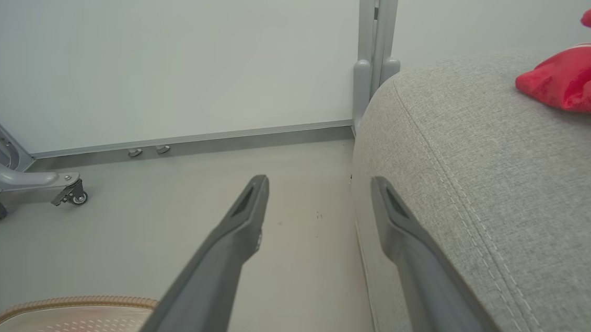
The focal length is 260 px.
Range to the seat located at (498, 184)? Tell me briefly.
The seat located at (498, 184) has a depth from the camera of 152 mm.
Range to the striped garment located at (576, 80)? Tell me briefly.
The striped garment located at (576, 80) has a depth from the camera of 155 mm.
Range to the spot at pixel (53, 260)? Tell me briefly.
The spot at pixel (53, 260) has a depth from the camera of 543 mm.
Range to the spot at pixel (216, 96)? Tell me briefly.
The spot at pixel (216, 96) has a depth from the camera of 607 mm.
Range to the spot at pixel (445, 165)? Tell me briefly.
The spot at pixel (445, 165) has a depth from the camera of 183 mm.
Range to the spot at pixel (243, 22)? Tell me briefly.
The spot at pixel (243, 22) has a depth from the camera of 499 mm.
